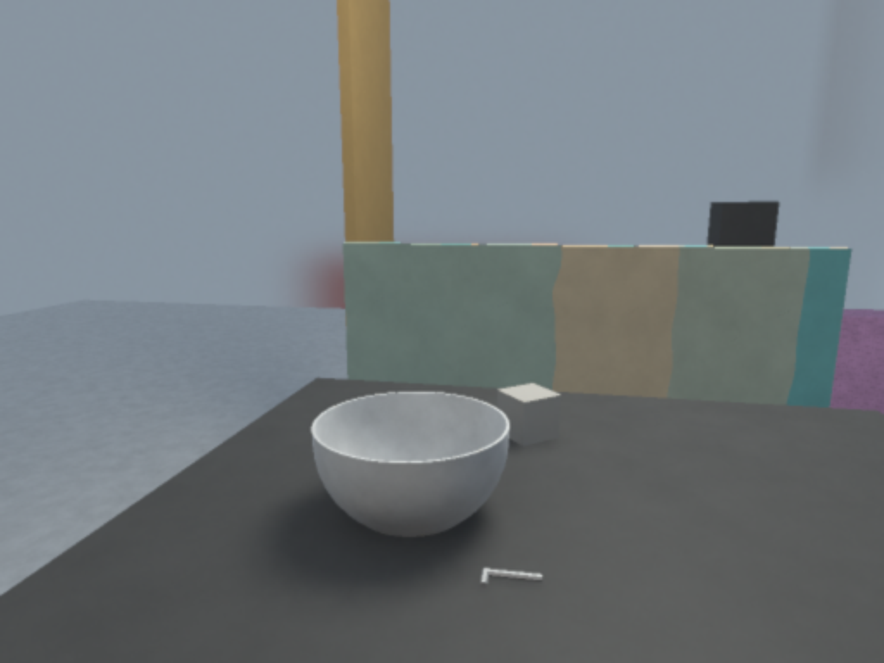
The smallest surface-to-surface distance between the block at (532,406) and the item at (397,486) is 9.2 cm.
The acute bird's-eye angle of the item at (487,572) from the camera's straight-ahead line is 80 deg.
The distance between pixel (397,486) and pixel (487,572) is 8.6 cm.
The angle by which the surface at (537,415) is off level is 90 deg.
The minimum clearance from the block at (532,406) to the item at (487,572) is 23.1 cm.
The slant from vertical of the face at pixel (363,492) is 11 deg.
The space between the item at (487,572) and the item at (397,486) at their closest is 4.4 cm.
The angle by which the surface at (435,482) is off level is 85 deg.
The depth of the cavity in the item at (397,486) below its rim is 7.2 cm.
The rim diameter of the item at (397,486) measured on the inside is 15.8 cm.
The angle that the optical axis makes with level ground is 12 deg.
